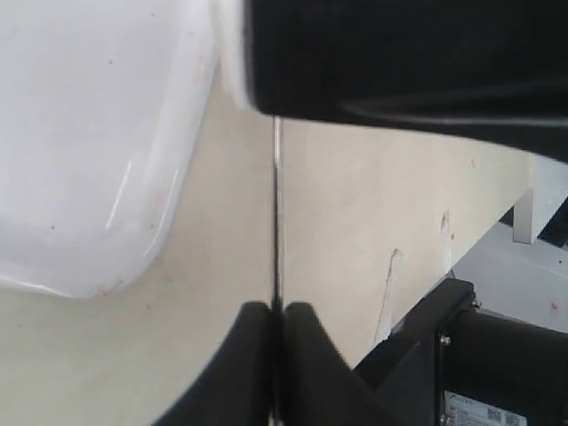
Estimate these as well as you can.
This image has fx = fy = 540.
the point at x=503, y=247 rearward offset from the point at x=17, y=28:
132.2 cm.
the point at x=246, y=200 z-depth:
25.5 cm.
closer to viewer the point at x=121, y=72 vs the point at x=397, y=334:
The point at x=121, y=72.
lens-to-point at x=211, y=39 distance:
22.1 cm.
distance camera to the point at x=141, y=333:
21.1 cm.
